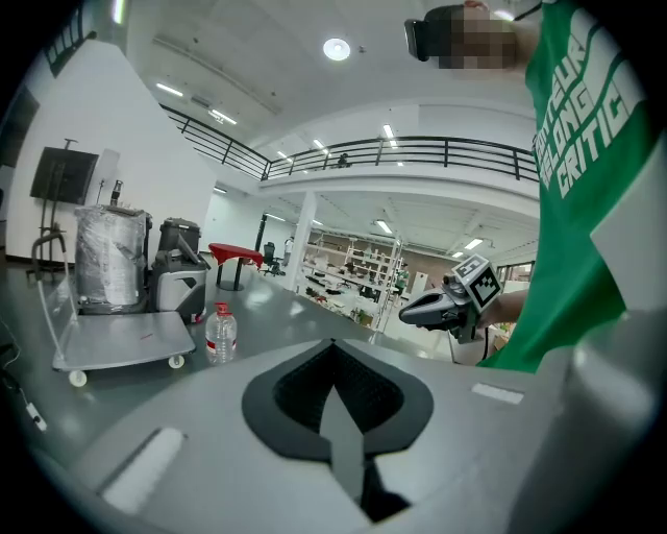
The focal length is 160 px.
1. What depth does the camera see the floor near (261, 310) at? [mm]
2167 millimeters.
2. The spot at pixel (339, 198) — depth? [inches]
157.1 inches.
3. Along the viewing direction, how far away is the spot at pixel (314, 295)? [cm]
349.7 centimeters.
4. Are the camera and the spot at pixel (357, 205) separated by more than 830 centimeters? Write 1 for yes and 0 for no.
0
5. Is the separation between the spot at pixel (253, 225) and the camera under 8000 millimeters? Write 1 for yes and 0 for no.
1
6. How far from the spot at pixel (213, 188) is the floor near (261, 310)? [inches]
90.7 inches.
